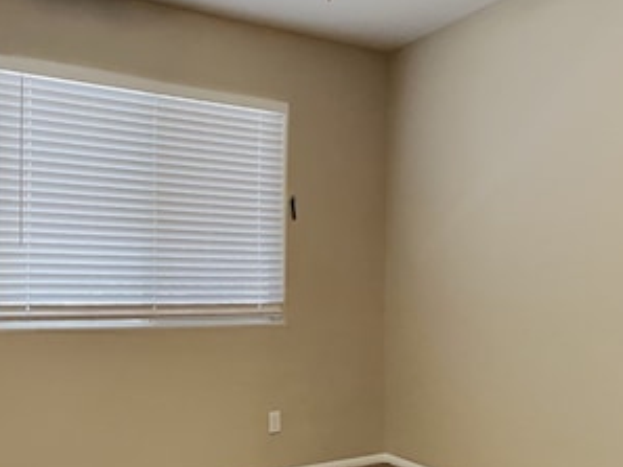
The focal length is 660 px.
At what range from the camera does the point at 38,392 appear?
2.81m

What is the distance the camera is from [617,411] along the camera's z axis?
2.86m

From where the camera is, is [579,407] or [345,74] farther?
[345,74]

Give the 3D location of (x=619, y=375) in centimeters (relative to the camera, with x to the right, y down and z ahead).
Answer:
(122, 58, 286)

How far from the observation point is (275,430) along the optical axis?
356cm

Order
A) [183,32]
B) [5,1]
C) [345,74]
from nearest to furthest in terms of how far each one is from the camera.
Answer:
[5,1] < [183,32] < [345,74]

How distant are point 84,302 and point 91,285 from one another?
0.08 m

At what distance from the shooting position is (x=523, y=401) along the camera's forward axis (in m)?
3.24

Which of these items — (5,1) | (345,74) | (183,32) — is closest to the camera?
(5,1)

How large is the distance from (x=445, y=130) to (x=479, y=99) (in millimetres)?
258

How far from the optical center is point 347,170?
3.91 metres

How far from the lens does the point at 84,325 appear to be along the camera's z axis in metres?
2.95

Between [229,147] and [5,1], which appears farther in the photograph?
[229,147]

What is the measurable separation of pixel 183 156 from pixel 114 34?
676 mm

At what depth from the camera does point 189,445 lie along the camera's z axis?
325cm

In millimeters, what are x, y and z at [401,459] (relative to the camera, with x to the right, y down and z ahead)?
(495, 1313, 3892)

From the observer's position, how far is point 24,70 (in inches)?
111

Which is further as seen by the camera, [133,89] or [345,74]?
[345,74]

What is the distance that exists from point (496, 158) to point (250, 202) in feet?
4.11

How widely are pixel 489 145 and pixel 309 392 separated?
162 centimetres

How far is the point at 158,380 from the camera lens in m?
3.16

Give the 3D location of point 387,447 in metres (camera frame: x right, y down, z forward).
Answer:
(0.42, 1.27, 3.99)

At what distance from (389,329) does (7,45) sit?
259 cm
